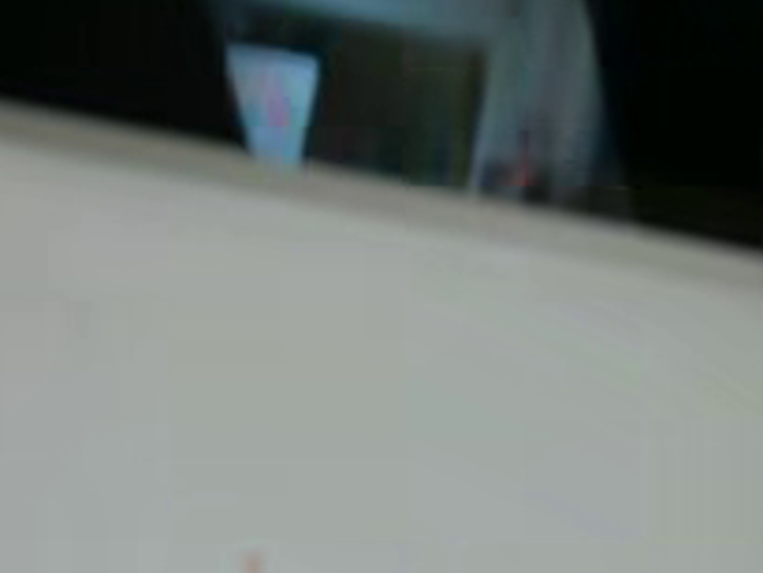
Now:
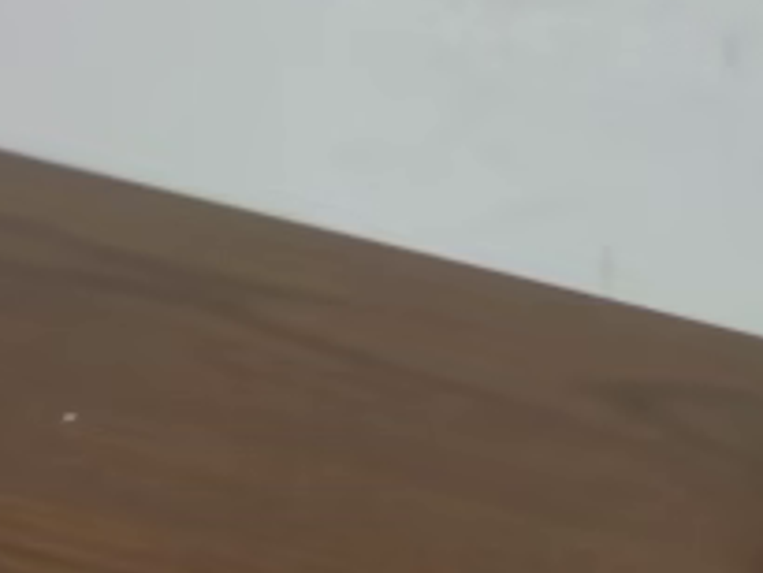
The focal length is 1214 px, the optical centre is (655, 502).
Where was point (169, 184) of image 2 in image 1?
out of view
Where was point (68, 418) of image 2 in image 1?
out of view
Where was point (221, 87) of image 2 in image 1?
out of view
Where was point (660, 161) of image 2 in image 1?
out of view
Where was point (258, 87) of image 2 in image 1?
out of view
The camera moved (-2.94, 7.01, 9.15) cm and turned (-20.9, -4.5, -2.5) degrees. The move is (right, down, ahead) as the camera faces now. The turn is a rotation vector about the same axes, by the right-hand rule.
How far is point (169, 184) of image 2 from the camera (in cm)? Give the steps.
Match in image 1: out of view, so can't triangulate
Estimated depth ≈ 61.2 cm
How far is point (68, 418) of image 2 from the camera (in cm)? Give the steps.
Match in image 1: out of view, so can't triangulate
Estimated depth ≈ 42.8 cm
